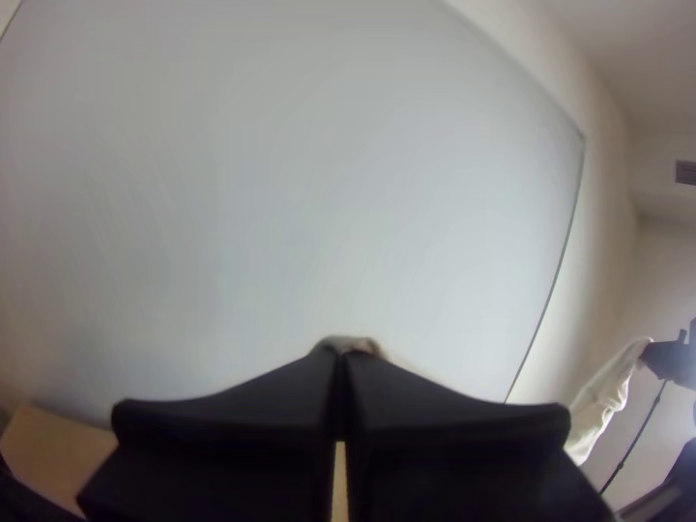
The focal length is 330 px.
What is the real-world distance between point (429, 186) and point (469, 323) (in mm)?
435

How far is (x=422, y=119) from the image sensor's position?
0.728 metres

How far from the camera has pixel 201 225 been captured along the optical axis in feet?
1.944

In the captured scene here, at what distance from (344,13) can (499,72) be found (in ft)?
1.593

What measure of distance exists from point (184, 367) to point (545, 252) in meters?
1.164

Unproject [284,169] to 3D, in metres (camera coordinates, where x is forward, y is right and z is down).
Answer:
(0.635, -0.124, -0.181)

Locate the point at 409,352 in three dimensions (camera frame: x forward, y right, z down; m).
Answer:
(0.867, 0.166, 0.246)

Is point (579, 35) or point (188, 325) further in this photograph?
point (579, 35)

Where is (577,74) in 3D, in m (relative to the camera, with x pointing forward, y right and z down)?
(0.956, 0.936, -0.758)

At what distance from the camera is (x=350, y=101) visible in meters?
0.653

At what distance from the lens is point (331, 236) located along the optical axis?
70.5cm

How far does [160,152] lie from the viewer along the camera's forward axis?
1.747ft

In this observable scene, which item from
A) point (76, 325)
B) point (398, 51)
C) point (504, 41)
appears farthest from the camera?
point (504, 41)

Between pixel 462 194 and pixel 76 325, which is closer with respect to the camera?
pixel 76 325

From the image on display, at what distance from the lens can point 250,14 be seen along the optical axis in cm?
52.9

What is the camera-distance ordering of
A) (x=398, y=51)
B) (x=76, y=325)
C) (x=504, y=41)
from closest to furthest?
1. (x=76, y=325)
2. (x=398, y=51)
3. (x=504, y=41)

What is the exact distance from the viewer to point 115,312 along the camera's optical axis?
0.546 m

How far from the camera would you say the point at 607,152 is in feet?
3.716

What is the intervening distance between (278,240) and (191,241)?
0.573ft

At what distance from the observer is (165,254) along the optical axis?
574mm

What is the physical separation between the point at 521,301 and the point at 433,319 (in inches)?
15.73

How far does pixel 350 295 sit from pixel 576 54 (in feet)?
4.417

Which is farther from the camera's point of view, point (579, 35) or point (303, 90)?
point (579, 35)
